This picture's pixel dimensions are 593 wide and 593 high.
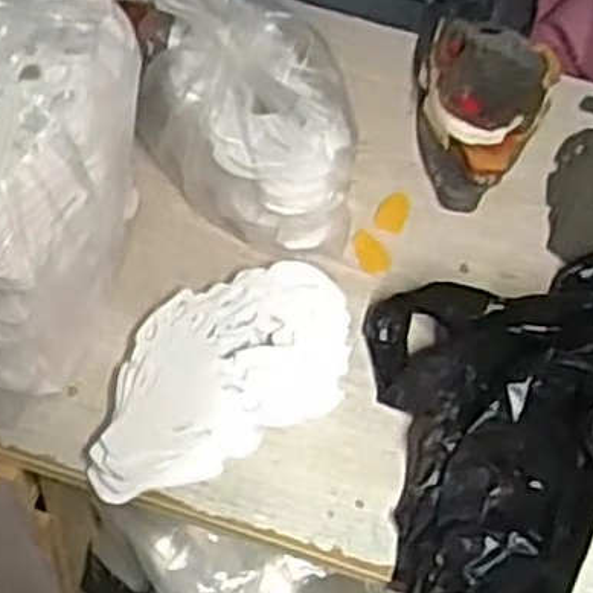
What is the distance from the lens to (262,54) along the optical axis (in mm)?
889

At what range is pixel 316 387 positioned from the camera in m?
0.860

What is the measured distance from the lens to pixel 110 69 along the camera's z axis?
0.705 meters

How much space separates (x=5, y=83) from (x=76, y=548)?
738 mm

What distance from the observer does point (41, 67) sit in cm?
67.2

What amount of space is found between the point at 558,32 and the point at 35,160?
1541mm

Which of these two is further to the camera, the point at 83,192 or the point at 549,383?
the point at 549,383

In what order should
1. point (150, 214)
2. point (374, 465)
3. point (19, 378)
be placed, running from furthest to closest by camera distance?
point (150, 214) → point (374, 465) → point (19, 378)

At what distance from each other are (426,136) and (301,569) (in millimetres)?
485

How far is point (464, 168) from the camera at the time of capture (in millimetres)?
990

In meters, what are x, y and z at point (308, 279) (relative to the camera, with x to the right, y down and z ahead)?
(0.010, -0.014, 0.860)

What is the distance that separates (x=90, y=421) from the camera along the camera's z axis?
841mm

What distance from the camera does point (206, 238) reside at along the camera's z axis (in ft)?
3.165

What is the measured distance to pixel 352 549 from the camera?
79.5 centimetres

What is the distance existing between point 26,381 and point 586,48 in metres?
1.506

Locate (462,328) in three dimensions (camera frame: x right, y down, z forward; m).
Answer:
(0.137, 0.027, 0.854)

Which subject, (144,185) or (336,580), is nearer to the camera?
(144,185)

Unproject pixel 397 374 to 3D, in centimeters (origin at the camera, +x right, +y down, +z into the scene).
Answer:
(8.5, 6.6, 87.2)

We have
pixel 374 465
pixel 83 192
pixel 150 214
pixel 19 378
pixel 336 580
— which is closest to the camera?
pixel 83 192

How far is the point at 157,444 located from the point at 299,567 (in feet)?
1.377

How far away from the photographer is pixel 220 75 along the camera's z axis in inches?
33.95

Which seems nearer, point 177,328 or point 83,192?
point 83,192

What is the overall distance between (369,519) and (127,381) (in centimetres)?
22.3
